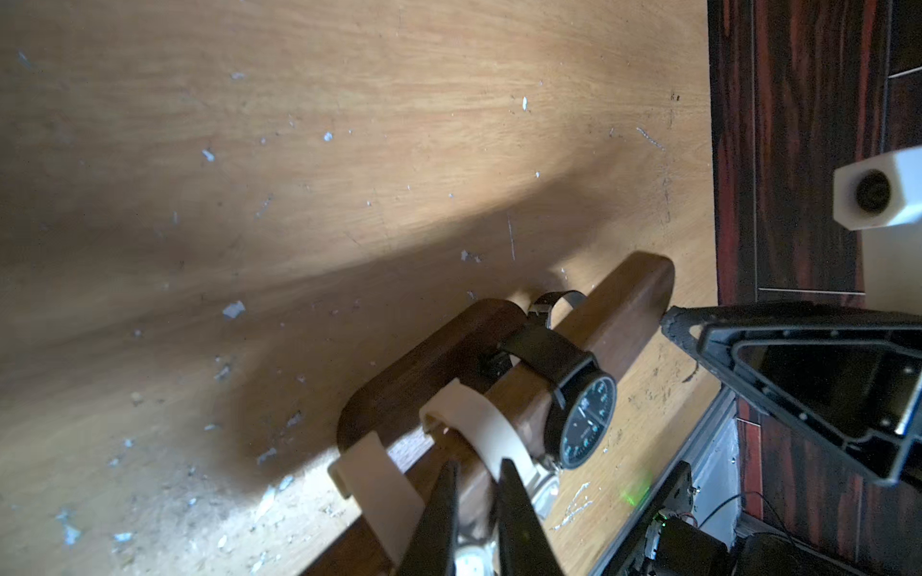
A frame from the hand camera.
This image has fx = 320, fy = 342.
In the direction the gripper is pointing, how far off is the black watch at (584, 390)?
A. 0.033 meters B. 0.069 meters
A
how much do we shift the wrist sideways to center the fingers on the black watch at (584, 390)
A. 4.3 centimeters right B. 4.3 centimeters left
A
